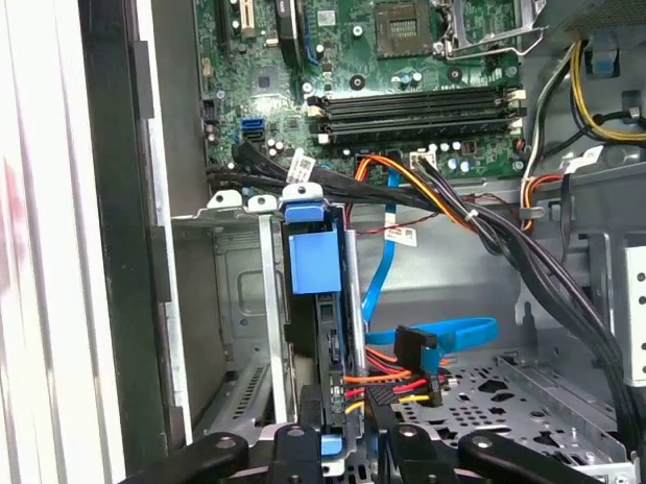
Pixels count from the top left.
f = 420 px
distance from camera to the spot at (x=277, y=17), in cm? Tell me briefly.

Looking through the camera, the spot at (x=277, y=17) is about 25 cm away.

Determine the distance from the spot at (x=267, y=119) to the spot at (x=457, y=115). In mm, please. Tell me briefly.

The spot at (x=267, y=119) and the spot at (x=457, y=115) sit about 144 mm from each other.

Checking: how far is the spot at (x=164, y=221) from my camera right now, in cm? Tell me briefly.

The camera is separated from the spot at (x=164, y=221) by 17 cm.

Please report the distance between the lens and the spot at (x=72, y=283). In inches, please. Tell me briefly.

The distance between the lens and the spot at (x=72, y=283) is 13 in.

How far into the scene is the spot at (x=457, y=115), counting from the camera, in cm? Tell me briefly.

In camera coordinates, the spot at (x=457, y=115) has a depth of 31 cm.

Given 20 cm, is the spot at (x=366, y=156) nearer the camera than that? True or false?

false

